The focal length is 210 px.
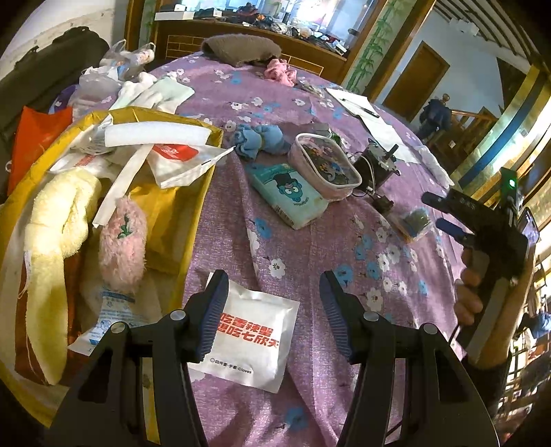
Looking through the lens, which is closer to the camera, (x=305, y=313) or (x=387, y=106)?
(x=305, y=313)

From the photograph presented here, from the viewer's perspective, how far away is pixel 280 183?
0.219 metres

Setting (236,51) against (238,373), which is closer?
(238,373)

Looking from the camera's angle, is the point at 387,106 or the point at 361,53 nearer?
the point at 361,53

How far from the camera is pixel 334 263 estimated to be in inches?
8.04

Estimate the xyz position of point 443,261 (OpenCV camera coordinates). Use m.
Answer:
(0.290, 0.061, 0.272)

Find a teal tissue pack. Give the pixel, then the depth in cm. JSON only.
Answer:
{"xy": [289, 196], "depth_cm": 21.3}

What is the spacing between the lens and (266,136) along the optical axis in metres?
0.245

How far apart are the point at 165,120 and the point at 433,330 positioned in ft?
0.885

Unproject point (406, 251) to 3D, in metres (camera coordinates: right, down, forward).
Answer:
(0.187, 0.036, 0.253)

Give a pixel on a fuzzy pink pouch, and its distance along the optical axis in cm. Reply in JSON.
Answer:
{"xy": [122, 246], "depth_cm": 9.6}

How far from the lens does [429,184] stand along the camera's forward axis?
16.82 inches

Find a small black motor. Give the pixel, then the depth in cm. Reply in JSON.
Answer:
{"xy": [375, 165], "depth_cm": 26.3}

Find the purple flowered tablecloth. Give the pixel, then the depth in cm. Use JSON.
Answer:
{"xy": [310, 248], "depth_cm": 20.6}

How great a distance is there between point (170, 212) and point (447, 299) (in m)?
0.376

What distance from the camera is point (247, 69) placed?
45.2 cm

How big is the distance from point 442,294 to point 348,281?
0.191 m

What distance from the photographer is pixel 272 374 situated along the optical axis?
0.127 metres

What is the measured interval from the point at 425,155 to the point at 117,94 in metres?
0.769

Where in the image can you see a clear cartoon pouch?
(324, 167)

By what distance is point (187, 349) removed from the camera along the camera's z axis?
0.207 ft

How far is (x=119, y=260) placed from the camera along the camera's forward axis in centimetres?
9.3

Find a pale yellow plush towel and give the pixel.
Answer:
(55, 234)
